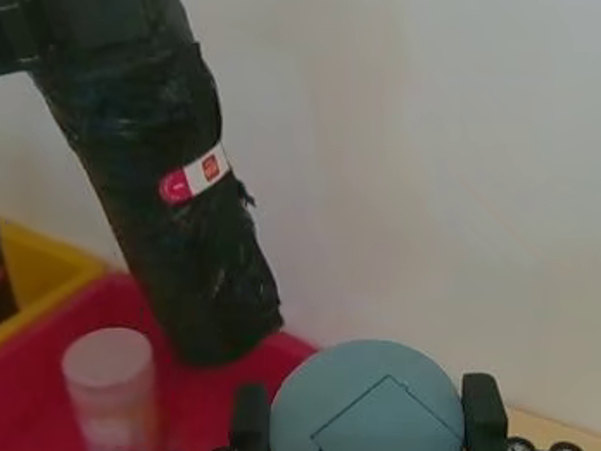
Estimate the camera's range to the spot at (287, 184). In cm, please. It's 39 centimeters away.
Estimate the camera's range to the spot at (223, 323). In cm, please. It's 24 centimeters away.
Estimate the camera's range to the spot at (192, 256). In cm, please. It's 22 centimeters away.
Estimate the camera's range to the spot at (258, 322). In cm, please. It's 25 centimeters away.
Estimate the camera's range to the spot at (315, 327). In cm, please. It's 42 centimeters away.
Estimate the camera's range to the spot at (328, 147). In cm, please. It's 36 centimeters away.
